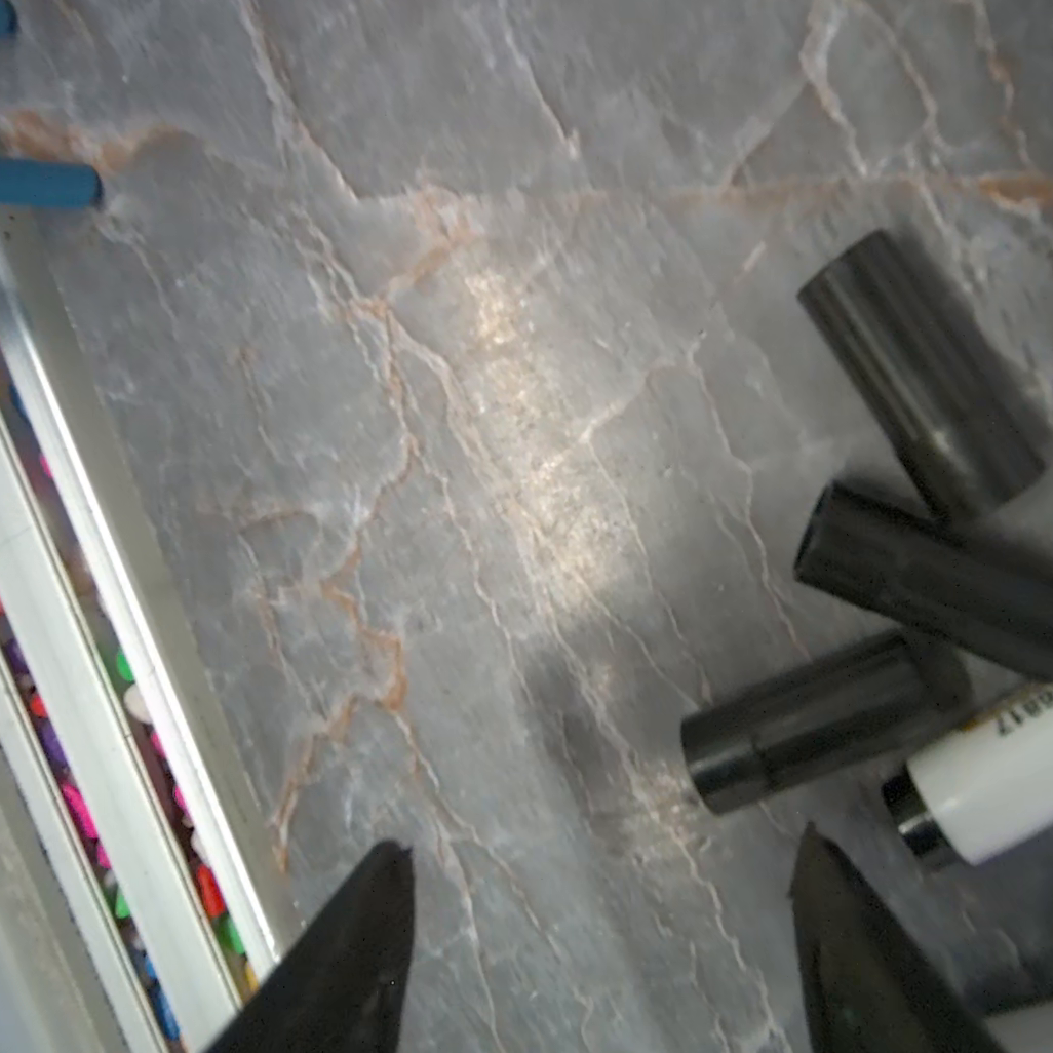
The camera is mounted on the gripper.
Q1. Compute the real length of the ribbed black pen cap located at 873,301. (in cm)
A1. 3.4 cm

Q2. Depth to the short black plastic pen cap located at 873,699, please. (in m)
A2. 0.091 m

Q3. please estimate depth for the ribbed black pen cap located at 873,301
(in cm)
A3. 8.2 cm

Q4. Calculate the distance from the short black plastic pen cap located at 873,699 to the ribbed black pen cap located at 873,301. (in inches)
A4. 1.9 in

